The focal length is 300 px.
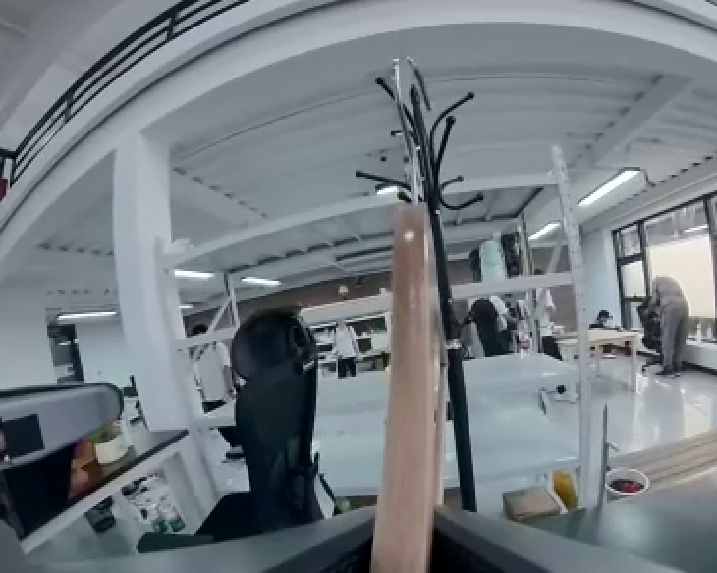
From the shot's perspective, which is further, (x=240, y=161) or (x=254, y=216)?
(x=254, y=216)

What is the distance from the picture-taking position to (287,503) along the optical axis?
749 mm

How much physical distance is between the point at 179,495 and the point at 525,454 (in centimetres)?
188.2

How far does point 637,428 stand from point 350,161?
3.653 metres

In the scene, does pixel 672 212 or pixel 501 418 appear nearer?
pixel 501 418

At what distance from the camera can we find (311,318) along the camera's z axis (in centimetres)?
126.8

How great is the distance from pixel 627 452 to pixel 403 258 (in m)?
2.697

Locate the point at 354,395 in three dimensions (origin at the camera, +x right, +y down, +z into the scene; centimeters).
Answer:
(-3.0, 51.4, 136.2)

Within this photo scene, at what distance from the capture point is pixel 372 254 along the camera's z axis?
14.992 feet

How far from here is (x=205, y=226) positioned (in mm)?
3615

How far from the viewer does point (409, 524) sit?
0.065 metres

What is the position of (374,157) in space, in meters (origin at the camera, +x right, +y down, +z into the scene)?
(0.122, -1.234, 2.877)

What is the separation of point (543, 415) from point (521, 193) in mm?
1315

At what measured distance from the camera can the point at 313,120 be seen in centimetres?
223.2

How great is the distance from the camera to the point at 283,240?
5.226 feet

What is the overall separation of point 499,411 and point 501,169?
2708mm

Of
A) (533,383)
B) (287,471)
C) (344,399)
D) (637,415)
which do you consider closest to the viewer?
(287,471)

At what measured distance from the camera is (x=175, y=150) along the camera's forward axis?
7.293ft

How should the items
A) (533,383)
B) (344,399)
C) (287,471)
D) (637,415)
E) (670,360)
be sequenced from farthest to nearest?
(670,360) > (637,415) > (344,399) > (533,383) > (287,471)

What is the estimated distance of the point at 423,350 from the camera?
0.298ft

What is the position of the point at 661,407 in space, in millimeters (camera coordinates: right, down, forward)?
(3050, 1066, 1879)

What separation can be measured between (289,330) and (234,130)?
2.032 m

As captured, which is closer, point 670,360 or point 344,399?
point 344,399
